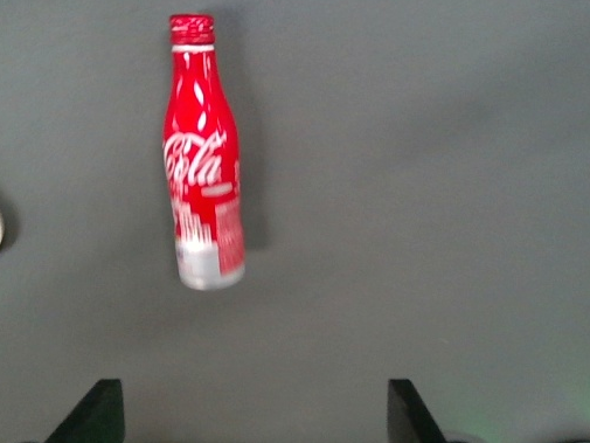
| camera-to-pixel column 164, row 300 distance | 15.0 inches |
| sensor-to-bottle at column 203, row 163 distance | 11.4 inches |
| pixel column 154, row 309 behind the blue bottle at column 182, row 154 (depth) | not in this picture |
